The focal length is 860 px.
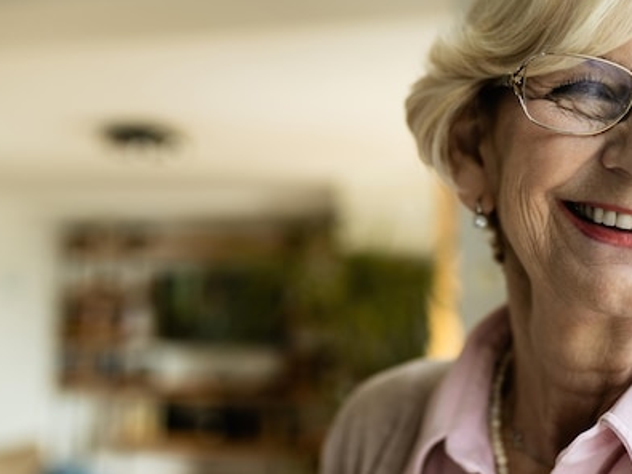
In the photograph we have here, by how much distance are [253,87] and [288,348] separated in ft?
12.2

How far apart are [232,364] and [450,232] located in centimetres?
392

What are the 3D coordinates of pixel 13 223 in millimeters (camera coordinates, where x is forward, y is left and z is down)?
(7035, 2435, -112)

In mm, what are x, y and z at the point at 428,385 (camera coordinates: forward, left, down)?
(1107, -144, 190)

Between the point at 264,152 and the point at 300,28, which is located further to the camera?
the point at 264,152

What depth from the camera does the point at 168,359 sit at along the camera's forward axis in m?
7.64

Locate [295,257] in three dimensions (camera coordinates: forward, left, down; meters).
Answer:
(6.75, 0.16, 0.16)

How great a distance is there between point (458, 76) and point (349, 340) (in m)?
3.11

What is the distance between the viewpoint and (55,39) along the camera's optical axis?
2.78m

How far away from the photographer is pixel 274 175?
620 cm

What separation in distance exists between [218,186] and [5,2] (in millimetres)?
4143

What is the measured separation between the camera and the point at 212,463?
7.35 meters

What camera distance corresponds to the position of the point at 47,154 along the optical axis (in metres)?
5.56

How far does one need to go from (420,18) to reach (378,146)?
266cm

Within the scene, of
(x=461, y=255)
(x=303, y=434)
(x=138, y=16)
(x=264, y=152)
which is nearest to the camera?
(x=461, y=255)

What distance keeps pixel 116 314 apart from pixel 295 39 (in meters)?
4.93

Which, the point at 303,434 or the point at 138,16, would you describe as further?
the point at 303,434

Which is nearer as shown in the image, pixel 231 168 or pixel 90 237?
pixel 231 168

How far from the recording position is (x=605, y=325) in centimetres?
83

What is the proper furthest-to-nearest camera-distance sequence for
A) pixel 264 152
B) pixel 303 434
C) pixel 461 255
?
pixel 303 434 → pixel 264 152 → pixel 461 255

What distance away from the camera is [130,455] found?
295 inches

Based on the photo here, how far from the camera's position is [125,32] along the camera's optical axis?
269cm

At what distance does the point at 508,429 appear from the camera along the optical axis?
99cm
